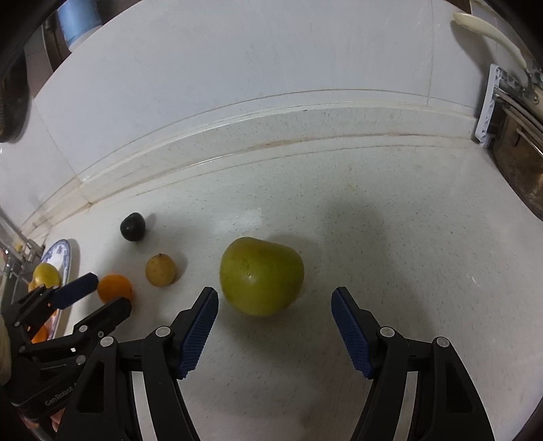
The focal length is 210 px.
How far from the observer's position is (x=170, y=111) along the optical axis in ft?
0.662

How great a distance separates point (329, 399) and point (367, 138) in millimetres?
277

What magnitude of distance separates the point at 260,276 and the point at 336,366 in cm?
7.4

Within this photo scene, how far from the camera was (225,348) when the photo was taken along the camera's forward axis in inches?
4.75

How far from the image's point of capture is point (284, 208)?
18.4 cm

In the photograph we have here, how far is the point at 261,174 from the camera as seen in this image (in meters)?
0.217

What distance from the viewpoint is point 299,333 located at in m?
0.121

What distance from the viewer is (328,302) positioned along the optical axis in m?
0.130

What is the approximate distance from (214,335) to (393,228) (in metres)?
0.161

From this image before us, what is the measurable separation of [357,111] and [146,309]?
12.09 inches

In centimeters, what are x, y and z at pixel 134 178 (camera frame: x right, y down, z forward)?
(-20.7, -8.2, 25.3)

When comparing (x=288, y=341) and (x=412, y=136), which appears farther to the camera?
(x=412, y=136)

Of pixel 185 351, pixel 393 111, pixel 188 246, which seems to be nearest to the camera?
pixel 185 351

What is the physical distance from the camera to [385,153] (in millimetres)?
214

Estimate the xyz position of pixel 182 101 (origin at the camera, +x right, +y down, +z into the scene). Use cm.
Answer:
(-11.0, -15.7, 19.5)

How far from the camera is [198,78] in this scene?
17.6cm

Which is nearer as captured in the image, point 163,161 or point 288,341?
point 288,341

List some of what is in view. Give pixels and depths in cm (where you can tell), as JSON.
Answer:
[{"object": "large green fruit", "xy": [261, 276], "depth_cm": 10.0}, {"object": "sink fitting", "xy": [20, 251]}]
